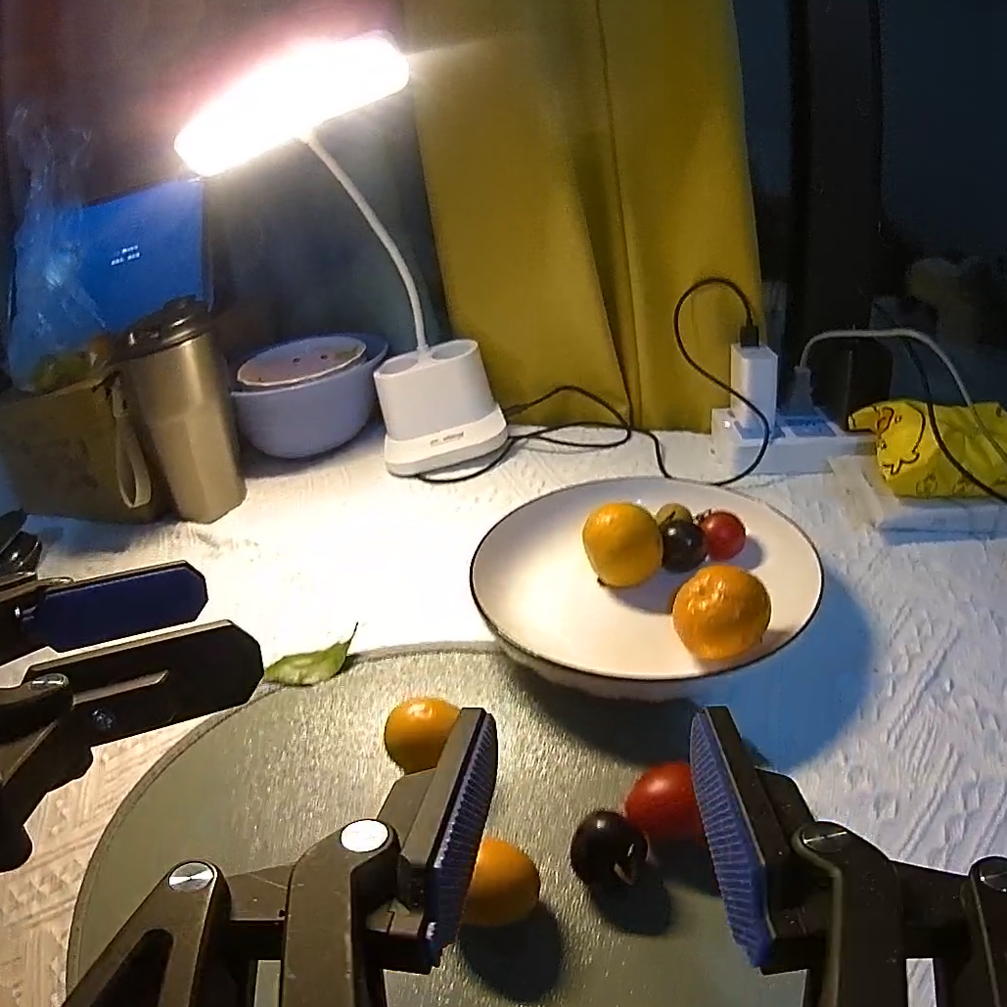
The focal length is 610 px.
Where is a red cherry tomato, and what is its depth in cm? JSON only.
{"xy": [663, 805], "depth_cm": 19.2}
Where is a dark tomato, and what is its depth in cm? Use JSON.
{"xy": [685, 545], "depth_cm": 31.6}
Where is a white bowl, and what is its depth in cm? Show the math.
Position in the image: (592, 637)
Opposite edges: (472, 588), (821, 588)
Span in pixels = 821 - 472 = 349 px
Real span ~ 17.2 cm
Depth = focal length * real span / span in pixels = 610 * 17.2 / 349 = 30.1 cm
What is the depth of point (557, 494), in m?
0.36
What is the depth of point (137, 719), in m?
0.09
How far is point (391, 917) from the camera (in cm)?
6.8
